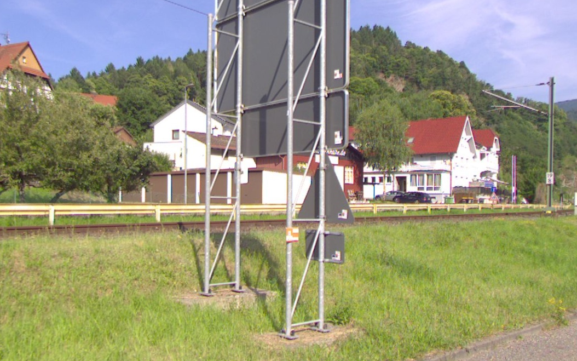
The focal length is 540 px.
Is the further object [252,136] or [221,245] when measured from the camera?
[221,245]

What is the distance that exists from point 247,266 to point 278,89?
107 inches

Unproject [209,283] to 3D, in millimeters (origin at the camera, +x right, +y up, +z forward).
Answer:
(-973, -1220, 6570)

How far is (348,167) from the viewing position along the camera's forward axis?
62.8m

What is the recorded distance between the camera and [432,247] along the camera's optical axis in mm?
11833

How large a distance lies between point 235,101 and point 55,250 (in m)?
2.95

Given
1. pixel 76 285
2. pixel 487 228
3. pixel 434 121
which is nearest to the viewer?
pixel 76 285

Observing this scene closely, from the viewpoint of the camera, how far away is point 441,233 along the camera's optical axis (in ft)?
46.6

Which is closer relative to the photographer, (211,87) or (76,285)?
(76,285)

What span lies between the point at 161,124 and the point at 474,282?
2536 inches

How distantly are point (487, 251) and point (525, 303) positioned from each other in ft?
17.9

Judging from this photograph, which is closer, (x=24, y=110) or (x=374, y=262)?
(x=374, y=262)

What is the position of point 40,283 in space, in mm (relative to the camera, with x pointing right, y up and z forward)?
(-2667, -1064, 5556)

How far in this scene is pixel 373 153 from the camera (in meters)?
61.8

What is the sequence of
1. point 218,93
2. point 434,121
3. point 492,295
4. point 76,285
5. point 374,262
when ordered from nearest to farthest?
point 76,285 < point 218,93 < point 492,295 < point 374,262 < point 434,121

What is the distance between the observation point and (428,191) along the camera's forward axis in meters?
74.5

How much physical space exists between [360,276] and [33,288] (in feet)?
15.7

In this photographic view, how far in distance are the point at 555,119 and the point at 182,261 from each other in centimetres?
3013

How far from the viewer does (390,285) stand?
8159mm

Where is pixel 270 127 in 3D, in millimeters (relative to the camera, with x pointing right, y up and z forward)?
(-235, 621, 6721)

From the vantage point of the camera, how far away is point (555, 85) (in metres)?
32.4

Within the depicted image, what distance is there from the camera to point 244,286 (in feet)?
23.7

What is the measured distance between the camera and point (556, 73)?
3240 centimetres
